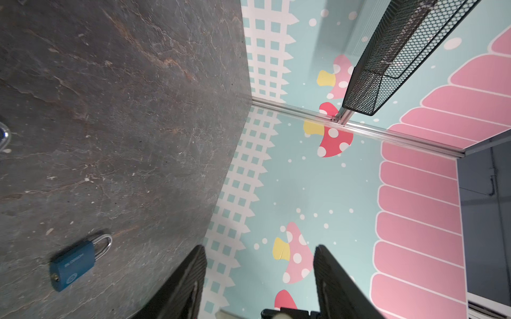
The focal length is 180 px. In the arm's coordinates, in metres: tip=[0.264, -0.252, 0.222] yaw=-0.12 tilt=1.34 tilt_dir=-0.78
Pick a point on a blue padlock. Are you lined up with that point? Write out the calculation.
Blue padlock: at (73, 264)
Going straight down, the gripper lands: left of the picture
Offset right in the picture ≈ -0.068 m, after correcting for the viewing angle (in raw pixels, the point is right of the landing spot)
Offset up in the picture ≈ -0.129 m
Picture right, in the arm's axes = (cos(yaw), sin(yaw)) = (cos(-0.12), sin(-0.12)) = (0.993, -0.120)
Picture up, in the arm's axes = (-sin(yaw), cos(yaw)) = (0.120, 0.993)
Move = offset right · picture right + offset up · picture up = -0.068 · (0.993, -0.120) + (-0.129) · (0.120, 0.993) = (-0.083, -0.120) m
New position = tip + move = (0.264, -0.252) + (-0.083, -0.120) = (0.181, -0.372) m
Distance to move = √((-0.083)² + (-0.120)²) = 0.146 m
Lined up (within 0.02 m)? 0.146 ≥ 0.02, so no
